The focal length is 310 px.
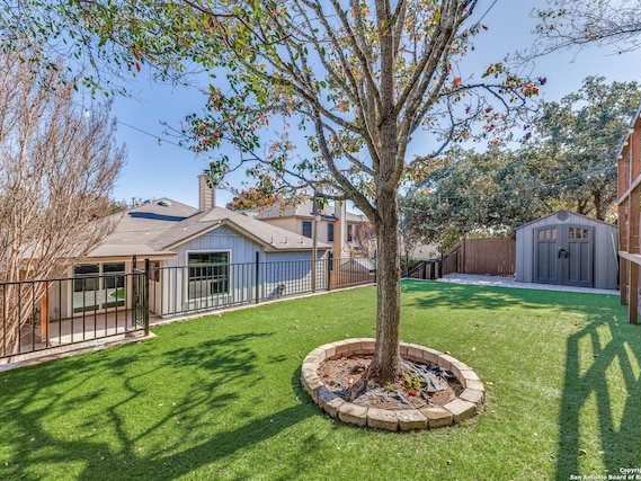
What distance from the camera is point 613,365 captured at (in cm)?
364

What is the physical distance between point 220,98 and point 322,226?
1539 centimetres

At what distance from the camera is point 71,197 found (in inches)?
185

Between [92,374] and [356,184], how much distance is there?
4.55 m

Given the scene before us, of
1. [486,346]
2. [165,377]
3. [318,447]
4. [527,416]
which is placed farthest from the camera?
[486,346]

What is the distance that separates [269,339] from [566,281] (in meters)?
10.6

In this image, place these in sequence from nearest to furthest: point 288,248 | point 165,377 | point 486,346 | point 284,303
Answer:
1. point 165,377
2. point 486,346
3. point 284,303
4. point 288,248

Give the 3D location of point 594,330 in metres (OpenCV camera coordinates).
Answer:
(4.24, 1.40, 5.05)

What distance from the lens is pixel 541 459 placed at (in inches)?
81.8

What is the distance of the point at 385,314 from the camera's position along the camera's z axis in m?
3.15

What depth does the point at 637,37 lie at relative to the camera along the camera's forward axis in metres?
3.73

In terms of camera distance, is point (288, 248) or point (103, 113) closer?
point (103, 113)

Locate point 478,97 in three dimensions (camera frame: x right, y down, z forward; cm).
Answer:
(190, -174, 387)

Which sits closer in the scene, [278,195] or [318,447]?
[318,447]

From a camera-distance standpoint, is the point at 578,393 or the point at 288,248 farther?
the point at 288,248

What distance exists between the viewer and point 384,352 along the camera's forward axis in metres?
3.14

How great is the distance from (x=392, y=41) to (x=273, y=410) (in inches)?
140

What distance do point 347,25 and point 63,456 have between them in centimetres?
392

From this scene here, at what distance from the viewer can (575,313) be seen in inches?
246

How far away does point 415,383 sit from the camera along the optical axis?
10.1 feet

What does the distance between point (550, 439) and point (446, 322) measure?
3.22 metres

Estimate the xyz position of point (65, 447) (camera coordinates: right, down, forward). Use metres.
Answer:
(-1.78, 1.44, 2.09)

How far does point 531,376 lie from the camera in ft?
11.0
